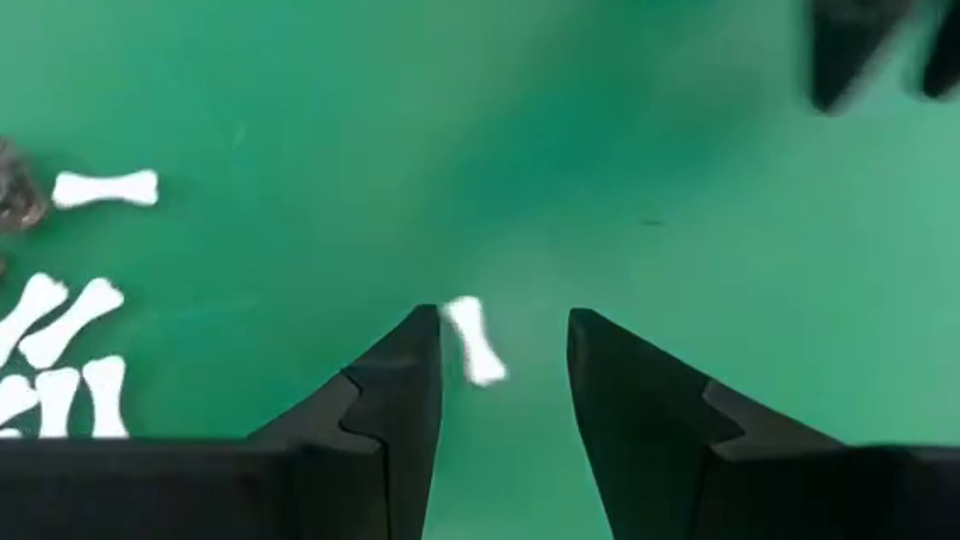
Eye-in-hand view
depth at the lone white bone-shaped stick at pixel (477, 340):
0.164 metres
L/R offset to the lone white bone-shaped stick at pixel (477, 340):
left by 0.004 metres
